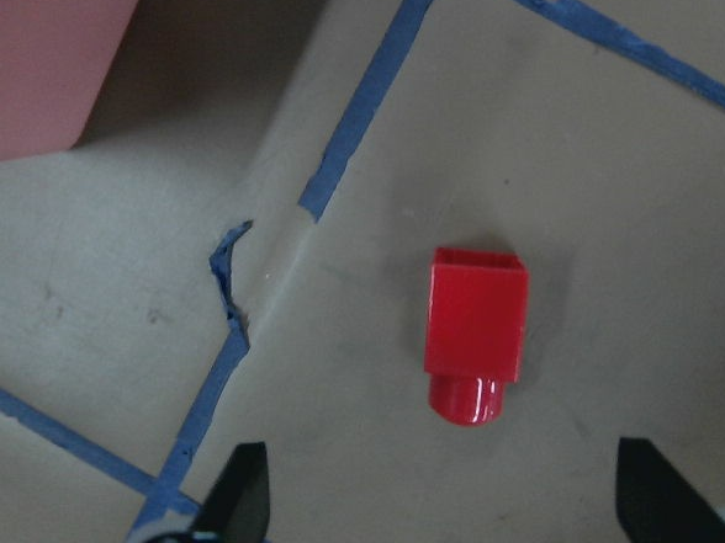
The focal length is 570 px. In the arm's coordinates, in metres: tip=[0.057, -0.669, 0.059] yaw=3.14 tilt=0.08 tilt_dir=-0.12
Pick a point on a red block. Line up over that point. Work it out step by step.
Red block: pixel (477, 287)
Spot straight below the gripper: (440, 407)
Gap right in the picture ~ 0.013 m
Gap up in the picture ~ 0.042 m
Picture right, in the arm's axes = (cos(yaw), sin(yaw)) = (cos(3.14), sin(3.14)) = (-1.000, 0.002)
Picture up, in the arm's axes = (-sin(yaw), cos(yaw)) = (-0.002, -1.000)
Move = gap right * picture right + gap up * picture up = 0.013 * (-1.000, 0.002) + 0.042 * (-0.002, -1.000) = (-0.013, -0.042) m
New position = tip + move = (0.057, -0.669) + (-0.013, -0.042) = (0.044, -0.711) m
Distance to move = sqrt((-0.013)**2 + (-0.042)**2) = 0.044 m
Lined up already (within 0.02 m)? 0.044 >= 0.02, so no
